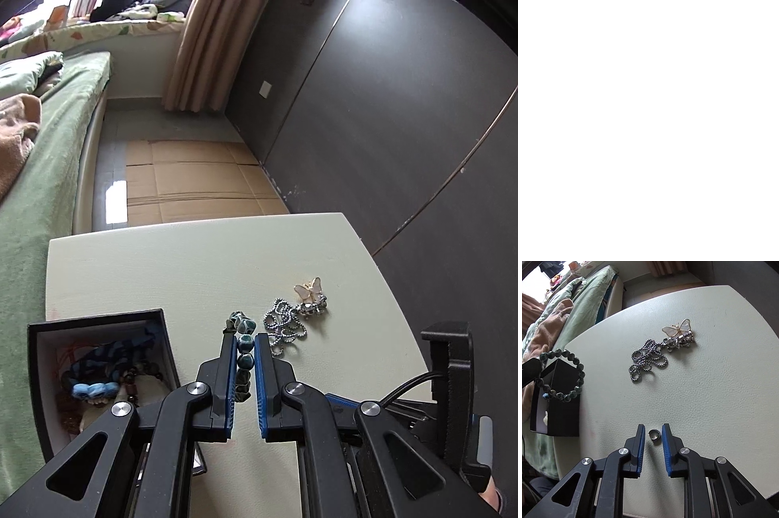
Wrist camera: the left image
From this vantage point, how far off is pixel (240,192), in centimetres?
107.1
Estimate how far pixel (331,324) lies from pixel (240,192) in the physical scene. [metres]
0.895
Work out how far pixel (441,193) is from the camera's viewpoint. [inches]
20.3
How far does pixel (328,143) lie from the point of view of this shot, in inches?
33.4
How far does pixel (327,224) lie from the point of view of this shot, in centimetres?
38.2
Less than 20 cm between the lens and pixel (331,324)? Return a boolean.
False
